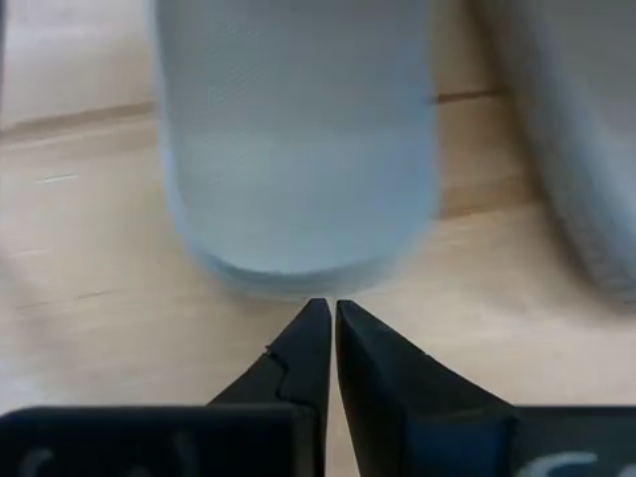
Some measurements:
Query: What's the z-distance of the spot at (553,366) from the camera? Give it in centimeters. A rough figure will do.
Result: Depth: 16 cm.
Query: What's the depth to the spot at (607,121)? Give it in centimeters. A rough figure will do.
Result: Looks like 16 cm.
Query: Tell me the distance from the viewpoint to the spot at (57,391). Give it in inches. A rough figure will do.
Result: I'd say 5 in.
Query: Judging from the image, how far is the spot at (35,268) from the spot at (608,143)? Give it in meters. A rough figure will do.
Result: Somewhere around 0.21 m.
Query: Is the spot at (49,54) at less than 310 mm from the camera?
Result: Yes.
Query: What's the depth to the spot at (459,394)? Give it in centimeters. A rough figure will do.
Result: I'd say 6 cm.
